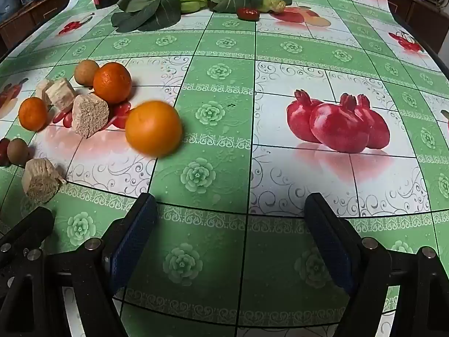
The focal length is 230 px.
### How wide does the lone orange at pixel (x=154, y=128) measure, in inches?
1.3 in

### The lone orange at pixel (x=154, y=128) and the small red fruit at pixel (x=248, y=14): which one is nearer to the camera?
Should be the lone orange.

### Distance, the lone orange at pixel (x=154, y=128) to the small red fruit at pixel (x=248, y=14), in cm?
approx 21.0 cm

